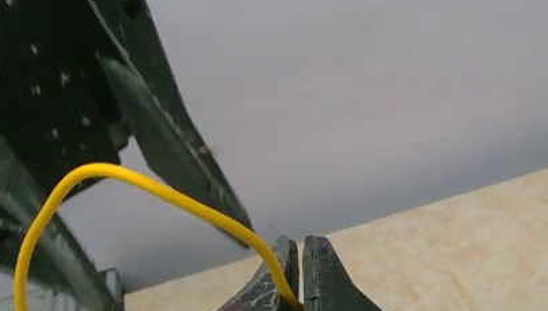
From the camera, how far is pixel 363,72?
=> It's 71.2 centimeters away.
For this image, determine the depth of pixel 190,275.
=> It's roughly 80.6 centimeters from the lens.
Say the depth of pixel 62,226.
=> About 16.0 centimeters.
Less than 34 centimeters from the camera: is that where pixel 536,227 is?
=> Nope
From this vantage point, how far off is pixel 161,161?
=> About 20.5 centimeters from the camera.
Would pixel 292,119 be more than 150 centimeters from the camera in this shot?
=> Nope
